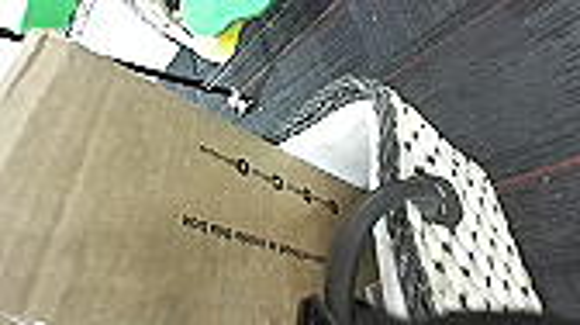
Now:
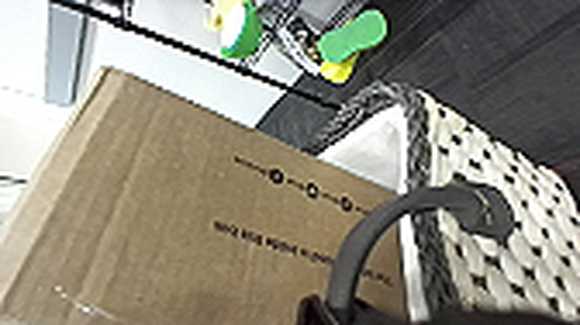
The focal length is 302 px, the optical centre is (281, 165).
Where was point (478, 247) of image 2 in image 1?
[436, 235]
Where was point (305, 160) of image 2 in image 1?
[268, 150]
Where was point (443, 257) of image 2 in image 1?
[414, 247]
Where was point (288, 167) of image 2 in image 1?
[253, 157]
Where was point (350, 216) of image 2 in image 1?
[312, 206]
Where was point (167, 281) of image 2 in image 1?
[133, 286]
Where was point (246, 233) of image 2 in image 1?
[215, 227]
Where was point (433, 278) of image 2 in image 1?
[408, 267]
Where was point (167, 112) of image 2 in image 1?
[123, 91]
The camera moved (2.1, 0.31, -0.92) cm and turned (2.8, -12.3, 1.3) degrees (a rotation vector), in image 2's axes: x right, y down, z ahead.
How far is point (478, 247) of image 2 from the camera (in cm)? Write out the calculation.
In image 1: (436, 235)
Lens distortion: small
Without the rotation = (436, 235) rotated by (-2.8, 12.3, -1.3) degrees = (535, 258)
Shift in x = 535 - 478 = 57 px
Pixels from centre = 535 - 281 = 254 px
Depth = (focal length * move right - pixels from centre * move ahead) / shift = (302 * 2.1 - 254 * (-0.92)) / 57 = (634.2 - (-233.68)) / 57 = 867.88 / 57 = 15.2 cm
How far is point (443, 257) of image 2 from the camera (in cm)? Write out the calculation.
In image 1: (414, 247)
Lens distortion: small
Without the rotation = (414, 247) rotated by (-2.8, 12.3, -1.3) degrees = (506, 271)
Shift in x = 506 - 443 = 63 px
Pixels from centre = 506 - 281 = 225 px
Depth = (focal length * move right - pixels from centre * move ahead) / shift = (302 * 2.1 - 225 * (-0.92)) / 63 = (634.2 - (-207)) / 63 = 841.2 / 63 = 13.4 cm
